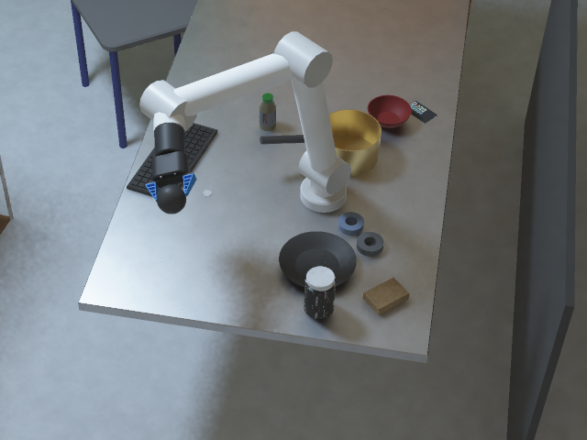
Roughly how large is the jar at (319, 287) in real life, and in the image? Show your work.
True size ≈ 12.9 cm
Edge pixels: (318, 318), (320, 267)
Apparent size = √((320 − 318)² + (318 − 267)²) = 51 px
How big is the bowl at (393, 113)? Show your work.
True size ≈ 10.7 cm
Edge pixels: (377, 97), (403, 123)
Apparent size = √((403 − 377)² + (123 − 97)²) = 37 px
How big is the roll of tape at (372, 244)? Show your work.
True size ≈ 6.5 cm
Edge pixels: (357, 244), (382, 244)
Apparent size = 382 − 357 = 25 px
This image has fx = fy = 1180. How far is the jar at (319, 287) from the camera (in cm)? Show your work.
Distance = focal length × true size / apparent size = 1180 × 12.9 / 51 = 298.5 cm
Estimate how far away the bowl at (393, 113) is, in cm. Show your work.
Distance = focal length × true size / apparent size = 1180 × 10.7 / 37 = 341.2 cm
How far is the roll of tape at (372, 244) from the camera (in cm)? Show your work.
Distance = focal length × true size / apparent size = 1180 × 6.5 / 25 = 306.8 cm
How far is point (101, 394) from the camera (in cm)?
346.6
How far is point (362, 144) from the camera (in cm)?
328.2
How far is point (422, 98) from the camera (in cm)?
343.1
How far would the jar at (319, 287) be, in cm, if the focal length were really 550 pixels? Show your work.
Distance = focal length × true size / apparent size = 550 × 12.9 / 51 = 139.1 cm
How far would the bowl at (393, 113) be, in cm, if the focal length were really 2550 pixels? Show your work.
Distance = focal length × true size / apparent size = 2550 × 10.7 / 37 = 737.4 cm
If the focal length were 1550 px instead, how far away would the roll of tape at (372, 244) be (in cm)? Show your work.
Distance = focal length × true size / apparent size = 1550 × 6.5 / 25 = 403.0 cm
